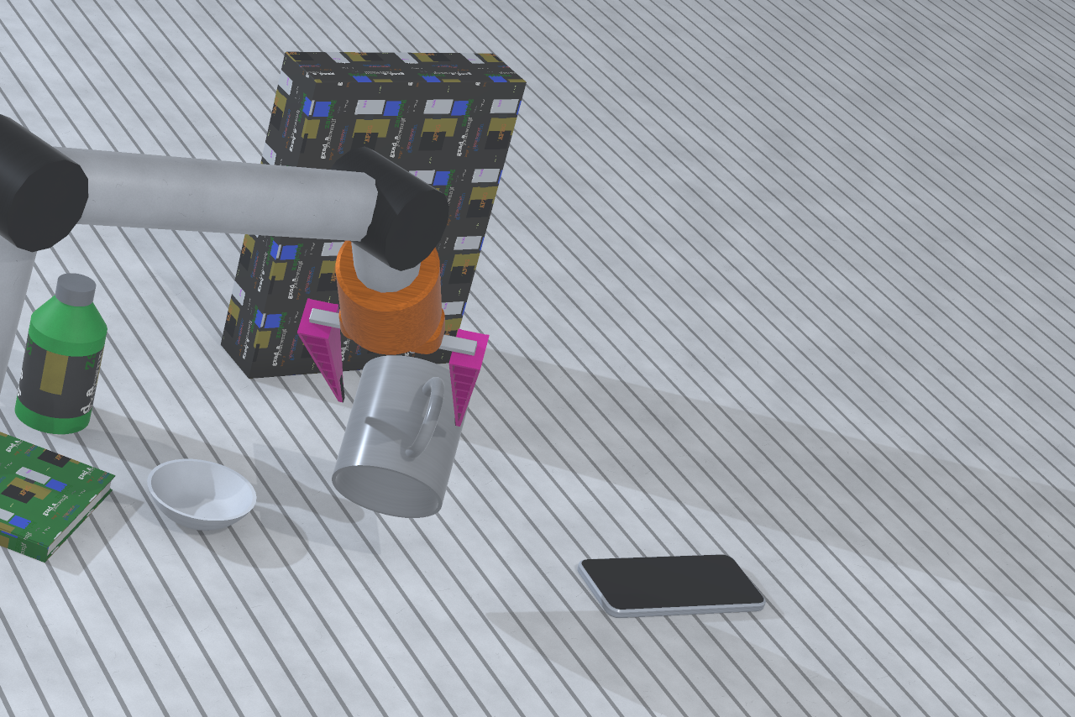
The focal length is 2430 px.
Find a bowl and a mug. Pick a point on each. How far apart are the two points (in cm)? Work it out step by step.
Bowl: pixel (201, 494), depth: about 190.2 cm
Mug: pixel (399, 438), depth: about 179.3 cm
Gap across the image: about 16.8 cm
Depth gap = 190.2 - 179.3 = 10.9 cm
Distance = sqrt(gap across the image^2 + depth gap^2) = sqrt(16.8^2 + 10.9^2) = 20.0 cm
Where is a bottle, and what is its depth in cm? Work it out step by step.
Pixel: (62, 359)
Edges: (49, 432), (78, 273)
Span in pixels = sqrt((78 - 49)^2 + (432 - 273)^2) = 162 px
Physical span: about 13.0 cm
Depth = focal length * physical span / span in pixels = 2430 * 13.0 / 162 = 195.0 cm
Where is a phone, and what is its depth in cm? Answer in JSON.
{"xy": [670, 585], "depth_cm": 195.3}
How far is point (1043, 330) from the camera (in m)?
2.60
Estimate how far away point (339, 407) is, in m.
2.08
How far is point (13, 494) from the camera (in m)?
1.82
